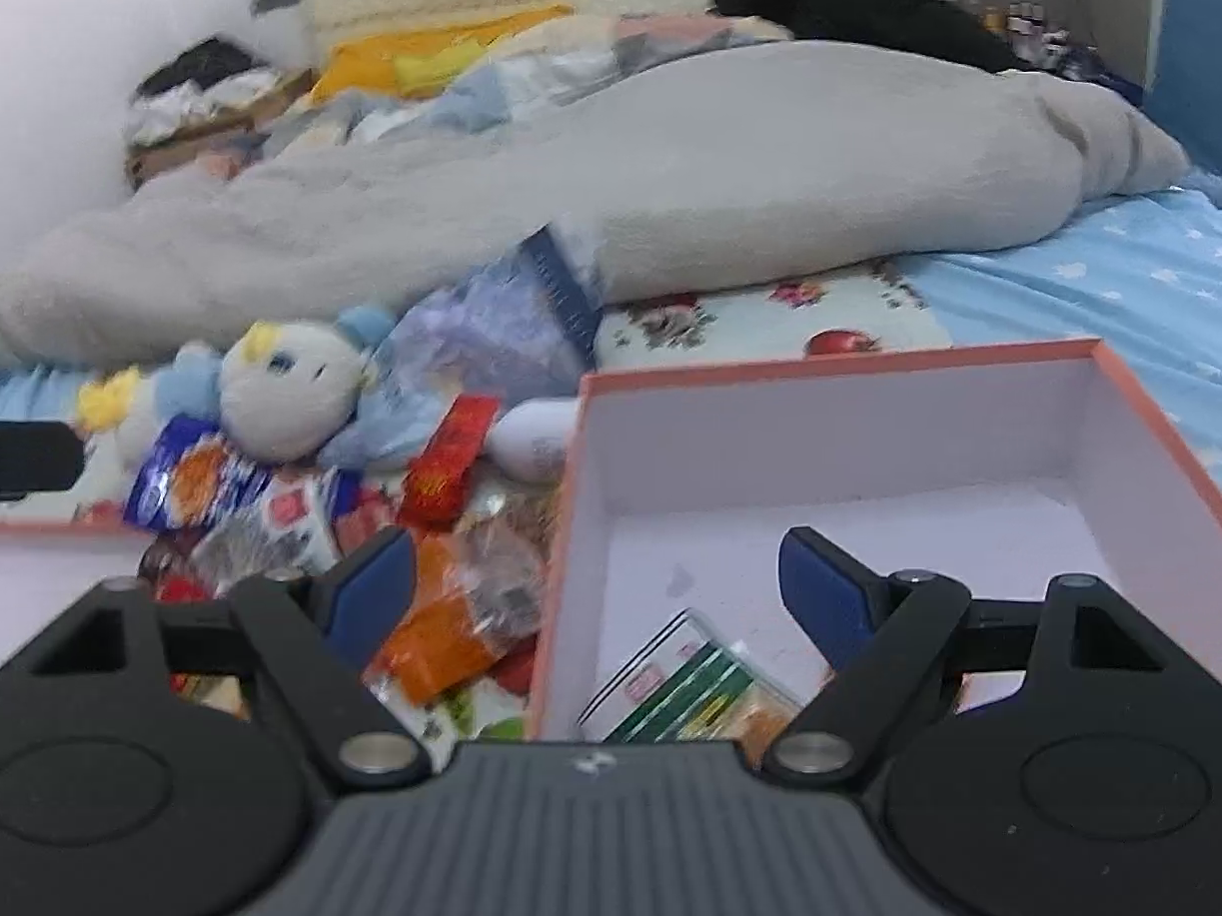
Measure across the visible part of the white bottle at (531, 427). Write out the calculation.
Actual size ≈ 5.9 cm
Edges: (518, 479), (539, 399)
Apparent size = √((539 - 518)² + (479 - 399)²) = 83 px
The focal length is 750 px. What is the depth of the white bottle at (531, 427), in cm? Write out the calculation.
Depth = focal length × actual size / apparent size = 750 × 5.9 / 83 = 53.3 cm
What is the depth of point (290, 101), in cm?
182.7
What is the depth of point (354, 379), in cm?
57.6
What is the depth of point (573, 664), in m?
0.332
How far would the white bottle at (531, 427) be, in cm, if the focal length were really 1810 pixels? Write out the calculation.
Depth = focal length × actual size / apparent size = 1810 × 5.9 / 83 = 128.7 cm
